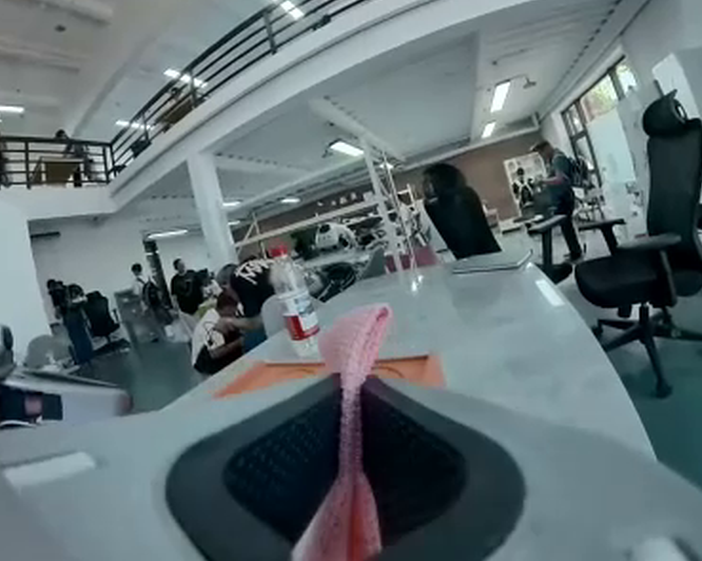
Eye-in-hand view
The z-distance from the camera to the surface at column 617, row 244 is one hundred sixteen centimetres.
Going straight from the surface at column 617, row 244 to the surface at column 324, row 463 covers one hundred seventy-seven centimetres.
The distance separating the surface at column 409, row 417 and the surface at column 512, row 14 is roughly three hundred three centimetres.
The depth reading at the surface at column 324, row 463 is nine centimetres.
